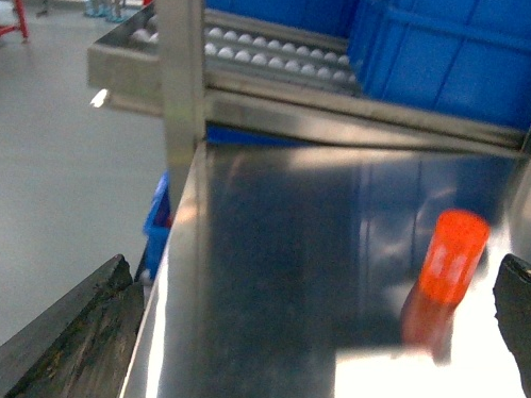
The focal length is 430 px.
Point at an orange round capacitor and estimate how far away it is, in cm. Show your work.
Location: (462, 231)
Opposite edges: (438, 301), (468, 212)
Apparent size = sqrt((468 - 438)^2 + (301 - 212)^2) = 94 px
Real size: about 9.6 cm
Distance = focal length * real size / apparent size = 430 * 9.6 / 94 = 43.9 cm
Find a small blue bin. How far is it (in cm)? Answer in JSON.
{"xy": [156, 228], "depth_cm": 93.9}
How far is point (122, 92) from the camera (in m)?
0.711
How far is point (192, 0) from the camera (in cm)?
59.1
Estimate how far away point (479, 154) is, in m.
0.732
